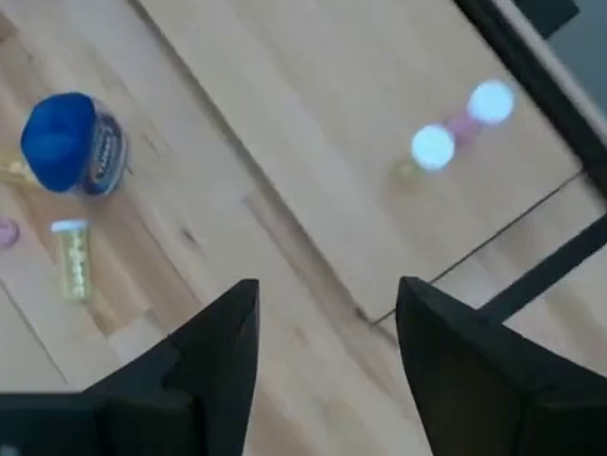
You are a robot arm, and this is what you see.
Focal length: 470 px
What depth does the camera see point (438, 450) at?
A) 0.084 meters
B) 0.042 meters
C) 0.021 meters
A) 0.084 meters
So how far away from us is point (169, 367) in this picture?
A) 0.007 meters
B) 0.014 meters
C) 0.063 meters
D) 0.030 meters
C) 0.063 meters
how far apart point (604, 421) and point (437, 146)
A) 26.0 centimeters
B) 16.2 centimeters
A) 26.0 centimeters
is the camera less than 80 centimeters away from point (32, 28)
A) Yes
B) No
A) Yes
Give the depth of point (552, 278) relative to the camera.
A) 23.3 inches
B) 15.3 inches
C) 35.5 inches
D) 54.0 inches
B) 15.3 inches
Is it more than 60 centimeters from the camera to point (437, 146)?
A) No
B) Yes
A) No
